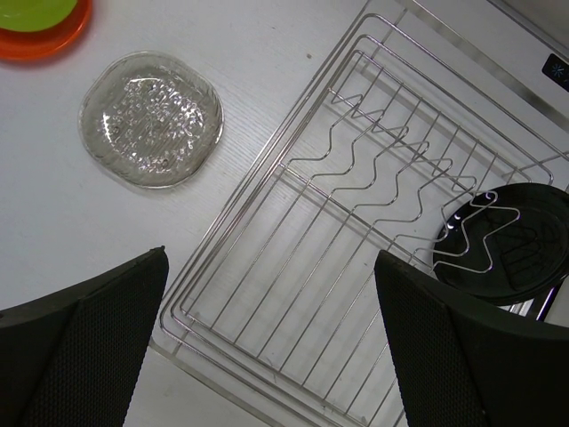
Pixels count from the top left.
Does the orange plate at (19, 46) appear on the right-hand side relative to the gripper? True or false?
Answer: False
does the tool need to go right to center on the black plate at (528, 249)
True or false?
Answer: True
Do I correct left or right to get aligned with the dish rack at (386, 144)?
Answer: Right
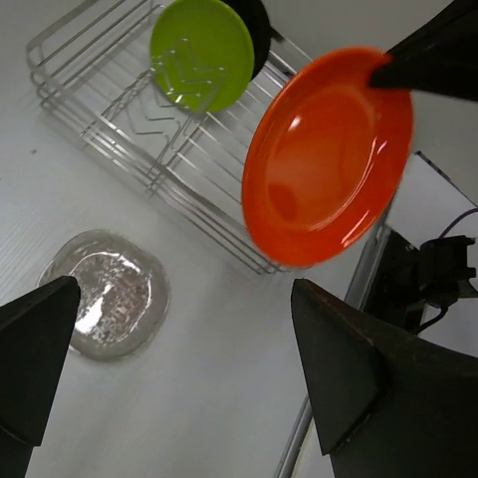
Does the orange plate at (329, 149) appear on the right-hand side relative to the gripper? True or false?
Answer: True
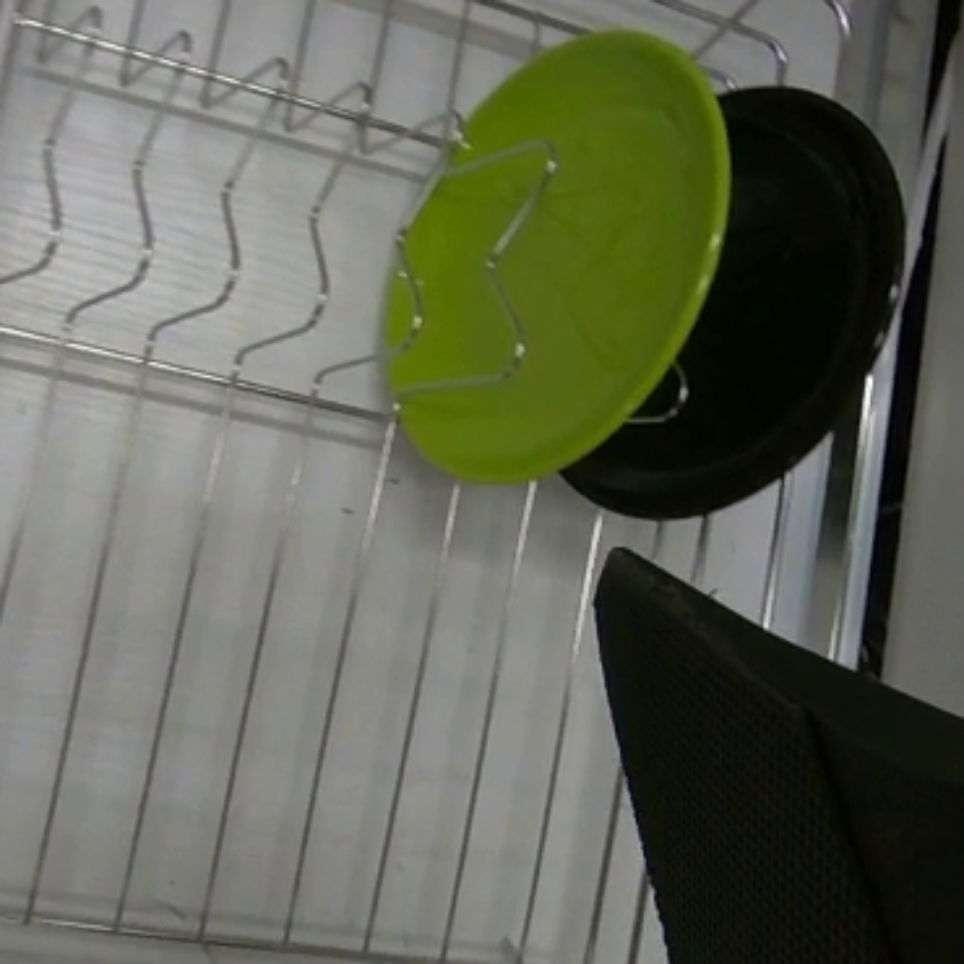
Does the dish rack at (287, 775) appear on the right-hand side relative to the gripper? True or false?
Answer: False
